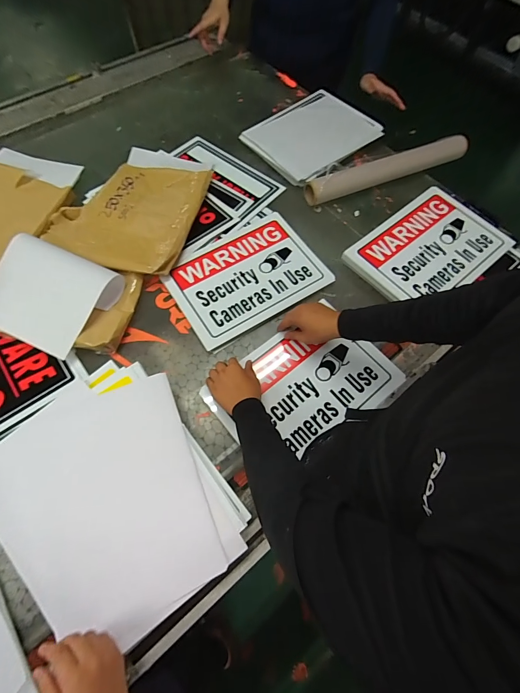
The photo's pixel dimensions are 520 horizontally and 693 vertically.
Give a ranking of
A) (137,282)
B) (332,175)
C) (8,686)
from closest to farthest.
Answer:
(8,686) → (137,282) → (332,175)

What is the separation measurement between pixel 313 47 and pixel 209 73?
382 millimetres

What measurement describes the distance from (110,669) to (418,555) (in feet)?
1.410

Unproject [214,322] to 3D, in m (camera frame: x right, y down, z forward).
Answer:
(-0.103, -0.056, 0.767)

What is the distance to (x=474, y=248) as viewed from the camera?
83.6 centimetres

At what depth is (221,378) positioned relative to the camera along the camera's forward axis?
2.083 feet

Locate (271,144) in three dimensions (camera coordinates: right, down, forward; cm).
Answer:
(3.7, -62.5, 103.7)

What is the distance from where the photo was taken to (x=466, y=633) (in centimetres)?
14.9

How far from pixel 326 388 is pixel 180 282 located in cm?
42.5

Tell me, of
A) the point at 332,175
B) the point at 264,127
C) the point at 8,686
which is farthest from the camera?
the point at 264,127

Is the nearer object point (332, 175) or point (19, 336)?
point (19, 336)

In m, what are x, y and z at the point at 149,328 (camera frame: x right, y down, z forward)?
(-0.257, -0.041, 0.778)

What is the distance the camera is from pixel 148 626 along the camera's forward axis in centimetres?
48.6

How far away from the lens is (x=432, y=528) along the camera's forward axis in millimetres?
205

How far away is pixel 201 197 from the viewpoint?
0.923m

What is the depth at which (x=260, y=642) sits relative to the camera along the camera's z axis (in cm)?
120.9

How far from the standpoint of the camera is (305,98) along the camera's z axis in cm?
112.6

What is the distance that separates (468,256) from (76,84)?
1356 mm

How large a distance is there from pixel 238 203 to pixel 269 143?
0.266 m

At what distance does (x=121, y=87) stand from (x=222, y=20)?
0.426 m

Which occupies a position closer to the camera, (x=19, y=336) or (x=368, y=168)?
(x=19, y=336)

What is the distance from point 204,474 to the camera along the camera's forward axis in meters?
0.591

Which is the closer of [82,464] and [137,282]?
[82,464]
